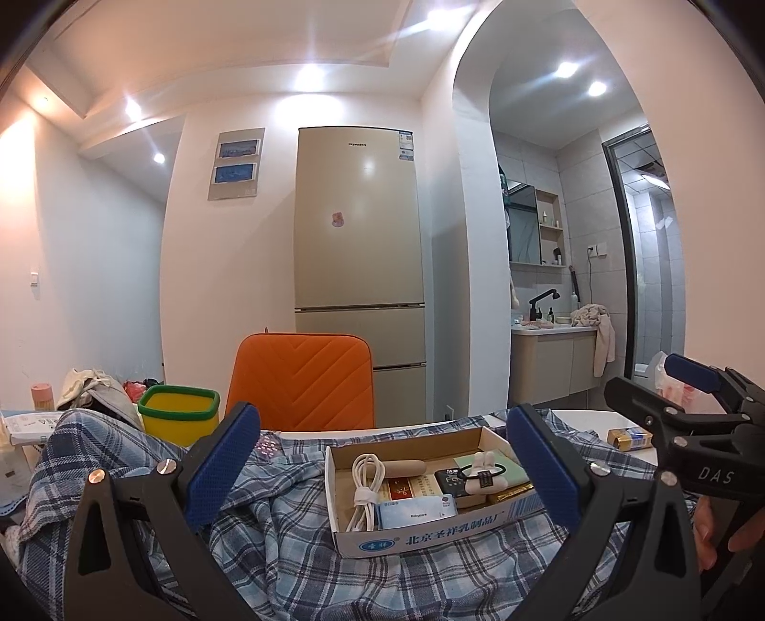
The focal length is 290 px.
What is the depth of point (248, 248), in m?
1.541
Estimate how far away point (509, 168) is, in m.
1.870
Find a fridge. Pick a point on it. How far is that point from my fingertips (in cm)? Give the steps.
Where the fingertips would meet: at (380, 395), depth ≈ 13.1 cm
Fridge: at (357, 216), depth ≈ 114.9 cm
Forward = object depth - fingertip depth = 114.9 - 13.1 = 101.8 cm
Right of the fingertips ≈ -9.7 cm
Down from the fingertips ≈ -45.3 cm
Straight-line distance = √(forward² + right² + down²) = √(101.8² + (-9.7)² + (-45.3)²) = 111.8 cm
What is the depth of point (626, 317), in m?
1.477
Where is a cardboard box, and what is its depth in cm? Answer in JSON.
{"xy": [439, 449], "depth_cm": 40.9}
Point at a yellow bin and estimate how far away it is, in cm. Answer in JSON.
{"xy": [179, 414], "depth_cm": 34.0}
